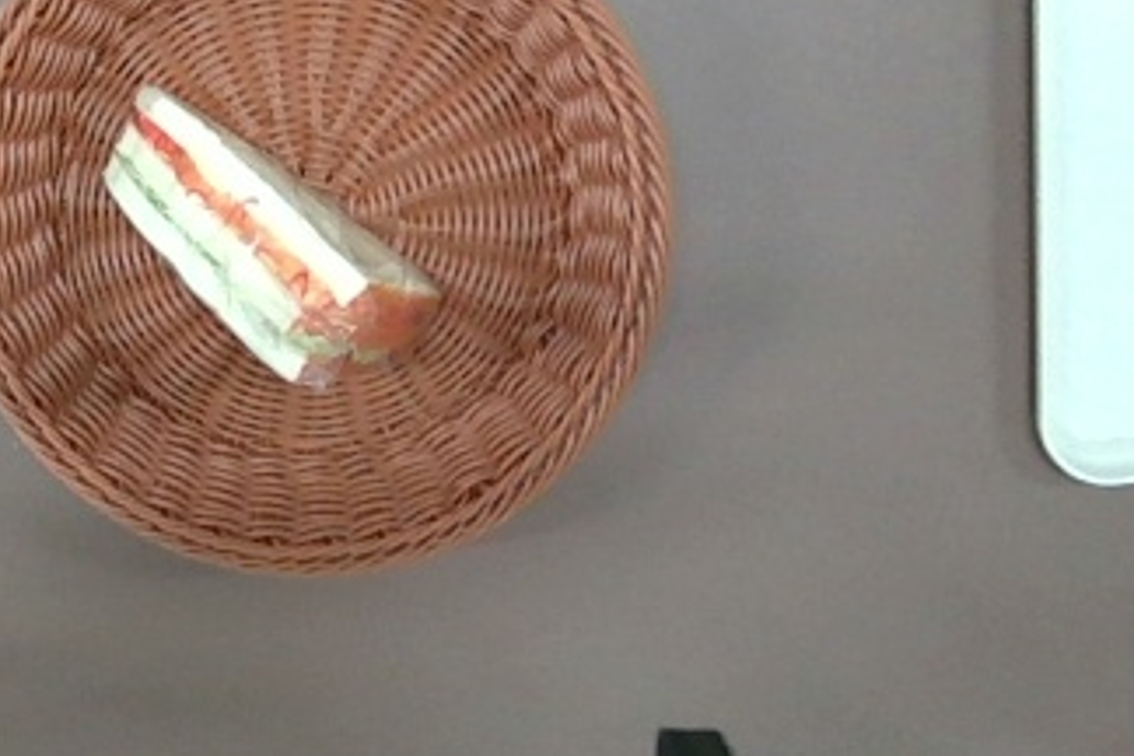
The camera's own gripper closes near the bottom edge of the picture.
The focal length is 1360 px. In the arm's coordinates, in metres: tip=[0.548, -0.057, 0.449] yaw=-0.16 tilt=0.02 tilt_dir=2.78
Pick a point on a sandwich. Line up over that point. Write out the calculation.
Sandwich: pixel (260, 236)
Going straight down, the gripper lands at: (345, 318)
Gap right in the image ≈ -0.032 m
Gap up in the image ≈ 0.026 m
Image right, in the arm's axes = (cos(yaw), sin(yaw)) = (cos(-0.16), sin(-0.16)) = (0.987, -0.159)
Image up, in the arm's axes = (-sin(yaw), cos(yaw)) = (0.159, 0.987)
Move = gap right * image right + gap up * image up = -0.032 * (0.987, -0.159) + 0.026 * (0.159, 0.987) = (-0.027, 0.031) m
New position = tip + move = (0.548, -0.057) + (-0.027, 0.031) = (0.521, -0.026) m
Distance to move = sqrt((-0.027)^2 + 0.031^2) = 0.041 m
Lined up already (within 0.02 m)? 0.041 >= 0.02, so no
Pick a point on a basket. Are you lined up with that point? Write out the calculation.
Basket: pixel (43, 365)
Going straight down, the gripper lands at: (345, 318)
Gap right in the image ≈ -0.131 m
Gap up in the image ≈ -0.034 m
Image right, in the arm's axes = (cos(yaw), sin(yaw)) = (cos(-0.16), sin(-0.16)) = (0.987, -0.159)
Image up, in the arm's axes = (-sin(yaw), cos(yaw)) = (0.159, 0.987)
Move = gap right * image right + gap up * image up = -0.131 * (0.987, -0.159) + (-0.034) * (0.159, 0.987) = (-0.135, -0.013) m
New position = tip + move = (0.548, -0.057) + (-0.135, -0.013) = (0.413, -0.070) m
Distance to move = sqrt((-0.135)^2 + (-0.013)^2) = 0.136 m
Lined up (within 0.02 m)? 0.136 >= 0.02, so no
